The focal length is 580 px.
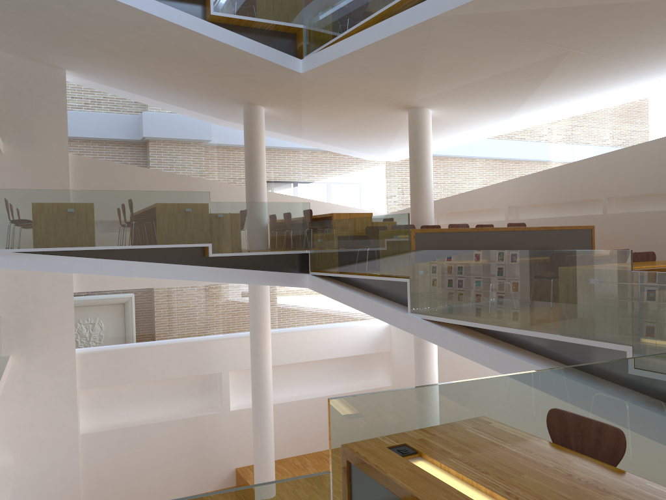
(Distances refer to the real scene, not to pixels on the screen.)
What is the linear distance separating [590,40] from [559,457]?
6.14 m

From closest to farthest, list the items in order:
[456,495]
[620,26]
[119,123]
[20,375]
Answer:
1. [456,495]
2. [620,26]
3. [20,375]
4. [119,123]

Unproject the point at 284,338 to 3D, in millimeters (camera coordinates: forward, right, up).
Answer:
(13815, -1161, -2111)

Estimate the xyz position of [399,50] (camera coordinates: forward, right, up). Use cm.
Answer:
(762, 87, 263)

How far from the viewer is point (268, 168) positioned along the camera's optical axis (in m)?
13.9

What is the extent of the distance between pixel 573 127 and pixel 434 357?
4668mm

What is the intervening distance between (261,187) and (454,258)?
6094 mm

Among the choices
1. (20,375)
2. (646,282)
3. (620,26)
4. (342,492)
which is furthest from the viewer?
(20,375)

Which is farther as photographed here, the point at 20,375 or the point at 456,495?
the point at 20,375

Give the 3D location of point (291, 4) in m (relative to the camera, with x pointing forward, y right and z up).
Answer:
(9.10, -0.66, 3.86)

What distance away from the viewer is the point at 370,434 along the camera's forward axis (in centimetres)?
256

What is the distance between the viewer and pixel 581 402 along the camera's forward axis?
3002mm

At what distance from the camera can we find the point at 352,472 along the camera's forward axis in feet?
7.70

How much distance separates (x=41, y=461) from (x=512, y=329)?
1010 cm

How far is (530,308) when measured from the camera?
546cm

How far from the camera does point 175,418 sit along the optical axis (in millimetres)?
12757

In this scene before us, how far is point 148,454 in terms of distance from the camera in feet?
40.9

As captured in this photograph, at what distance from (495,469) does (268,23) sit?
27.0ft

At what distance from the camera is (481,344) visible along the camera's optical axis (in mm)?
5970

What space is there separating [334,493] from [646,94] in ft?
27.4

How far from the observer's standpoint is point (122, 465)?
12.2 meters

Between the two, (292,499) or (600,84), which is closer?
(292,499)

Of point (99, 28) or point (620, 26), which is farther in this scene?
point (99, 28)
